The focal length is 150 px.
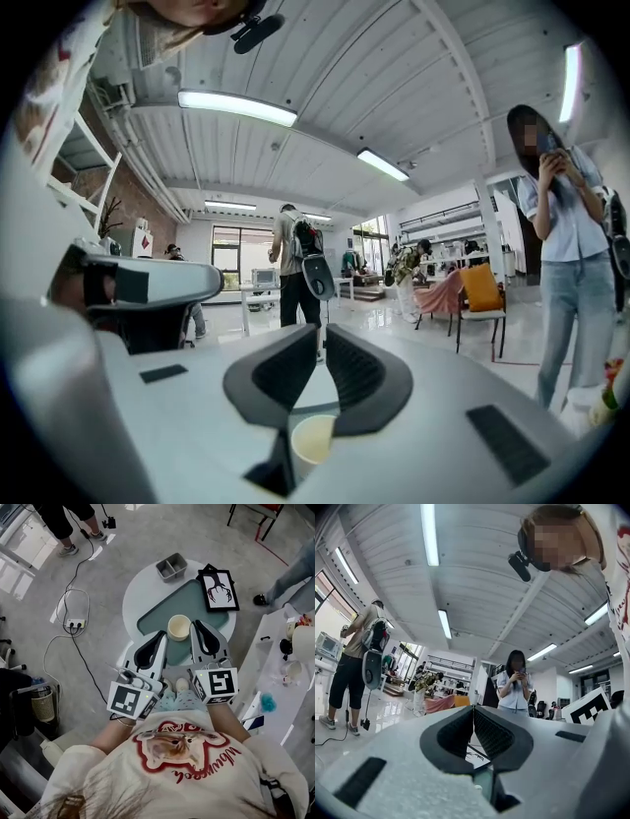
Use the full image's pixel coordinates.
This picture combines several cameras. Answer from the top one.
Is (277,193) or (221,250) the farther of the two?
(221,250)

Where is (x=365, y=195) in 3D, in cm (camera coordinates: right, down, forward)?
(125.8, -148.2, 376.5)

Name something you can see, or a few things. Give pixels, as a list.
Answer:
- cup (313,438)

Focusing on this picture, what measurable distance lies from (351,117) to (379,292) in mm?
4441

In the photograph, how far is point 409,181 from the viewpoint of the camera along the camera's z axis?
298.6cm

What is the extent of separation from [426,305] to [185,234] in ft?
20.391

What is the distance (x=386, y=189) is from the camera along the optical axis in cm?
342.9

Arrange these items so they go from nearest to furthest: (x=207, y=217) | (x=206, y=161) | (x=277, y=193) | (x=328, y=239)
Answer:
1. (x=206, y=161)
2. (x=277, y=193)
3. (x=207, y=217)
4. (x=328, y=239)

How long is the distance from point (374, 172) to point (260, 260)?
444.3 cm

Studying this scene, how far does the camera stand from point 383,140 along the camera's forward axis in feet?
6.276

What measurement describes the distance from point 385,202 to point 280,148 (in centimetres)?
336.8

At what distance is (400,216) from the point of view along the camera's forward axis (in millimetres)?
6608

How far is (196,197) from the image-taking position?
310.1 centimetres

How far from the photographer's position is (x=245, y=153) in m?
2.085

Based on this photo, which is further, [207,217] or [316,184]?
[207,217]

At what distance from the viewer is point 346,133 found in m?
1.827

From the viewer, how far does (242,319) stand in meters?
2.934

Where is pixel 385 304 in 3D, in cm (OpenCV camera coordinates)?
(175.9, 143.8, 361.8)
